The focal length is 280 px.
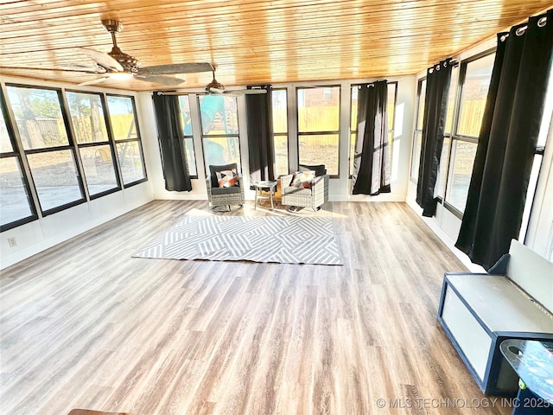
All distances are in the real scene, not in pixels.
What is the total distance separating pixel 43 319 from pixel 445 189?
16.0ft

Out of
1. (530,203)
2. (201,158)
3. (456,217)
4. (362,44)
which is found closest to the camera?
(530,203)

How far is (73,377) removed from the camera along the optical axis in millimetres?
1982

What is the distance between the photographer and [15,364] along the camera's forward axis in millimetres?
2111

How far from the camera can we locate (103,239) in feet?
14.5

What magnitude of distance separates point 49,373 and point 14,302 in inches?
53.8

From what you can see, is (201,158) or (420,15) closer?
(420,15)

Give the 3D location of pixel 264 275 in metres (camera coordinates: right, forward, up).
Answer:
(-0.14, 3.26, -0.79)

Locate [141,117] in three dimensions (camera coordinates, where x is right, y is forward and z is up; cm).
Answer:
(-300, 619, 200)

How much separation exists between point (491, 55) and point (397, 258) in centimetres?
242

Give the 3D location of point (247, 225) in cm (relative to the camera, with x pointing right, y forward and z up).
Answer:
(-50, 480, -30)

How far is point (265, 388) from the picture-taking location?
1.85 meters

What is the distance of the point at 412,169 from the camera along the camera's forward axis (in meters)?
5.52

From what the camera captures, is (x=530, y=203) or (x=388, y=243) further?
(x=388, y=243)

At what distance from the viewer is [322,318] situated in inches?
98.0

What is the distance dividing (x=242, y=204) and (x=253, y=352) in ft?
12.7

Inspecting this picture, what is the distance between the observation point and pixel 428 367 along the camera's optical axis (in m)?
1.96

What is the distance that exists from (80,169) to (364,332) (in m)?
5.01

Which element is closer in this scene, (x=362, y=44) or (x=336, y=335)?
(x=336, y=335)

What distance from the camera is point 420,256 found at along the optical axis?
354cm

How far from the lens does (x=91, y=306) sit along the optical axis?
2756mm

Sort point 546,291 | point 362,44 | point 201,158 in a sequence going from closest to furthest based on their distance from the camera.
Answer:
point 546,291
point 362,44
point 201,158

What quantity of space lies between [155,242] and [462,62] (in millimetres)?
4783
